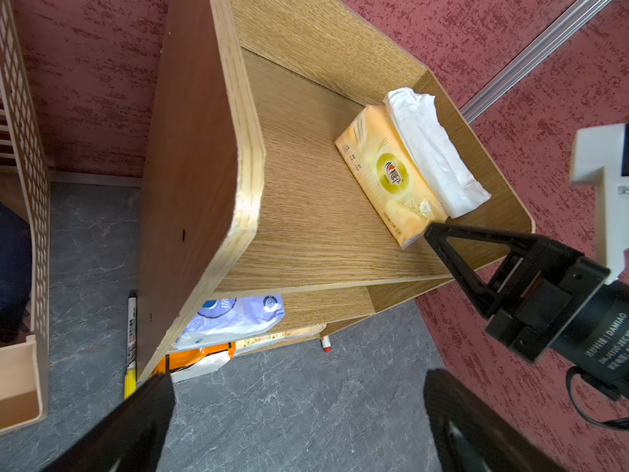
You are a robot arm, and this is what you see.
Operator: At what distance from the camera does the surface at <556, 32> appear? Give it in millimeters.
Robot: 577 mm
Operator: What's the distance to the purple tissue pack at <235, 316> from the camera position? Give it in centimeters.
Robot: 24 cm
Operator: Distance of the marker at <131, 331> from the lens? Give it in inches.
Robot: 14 in
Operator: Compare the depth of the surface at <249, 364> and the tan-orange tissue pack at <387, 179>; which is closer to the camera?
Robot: the tan-orange tissue pack at <387, 179>
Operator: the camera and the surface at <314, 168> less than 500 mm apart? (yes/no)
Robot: yes
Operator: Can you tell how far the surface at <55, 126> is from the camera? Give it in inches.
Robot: 14 in
